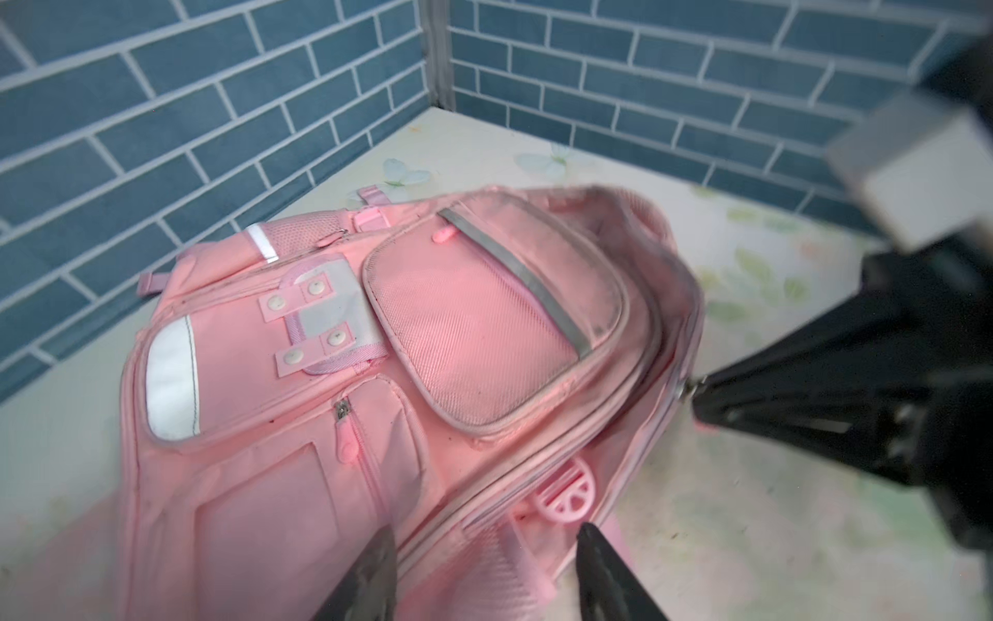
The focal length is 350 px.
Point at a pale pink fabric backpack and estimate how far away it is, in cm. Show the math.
Pixel: (422, 367)
Opposite edges: (122, 404), (676, 404)
Span in the image = 676 - 122 = 554 px
Actual span ~ 36.8 cm
Depth = focal length * actual span / span in the image = 350 * 36.8 / 554 = 23.2 cm
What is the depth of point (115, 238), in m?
0.344
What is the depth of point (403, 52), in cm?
55.2
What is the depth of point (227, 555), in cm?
18.5
